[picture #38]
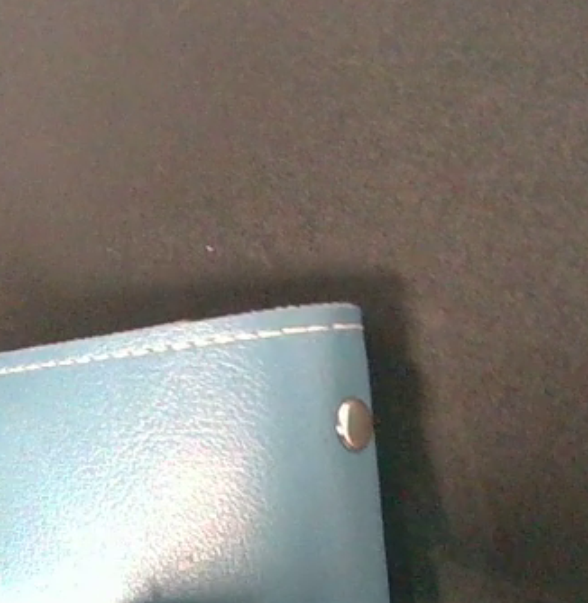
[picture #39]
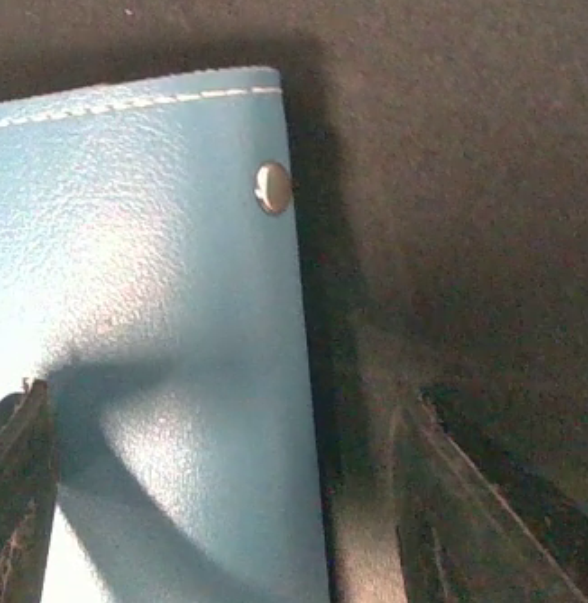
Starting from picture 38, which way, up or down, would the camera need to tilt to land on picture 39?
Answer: down
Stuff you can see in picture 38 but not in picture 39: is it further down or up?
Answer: up
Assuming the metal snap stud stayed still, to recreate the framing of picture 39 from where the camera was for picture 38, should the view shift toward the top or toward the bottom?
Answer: toward the bottom
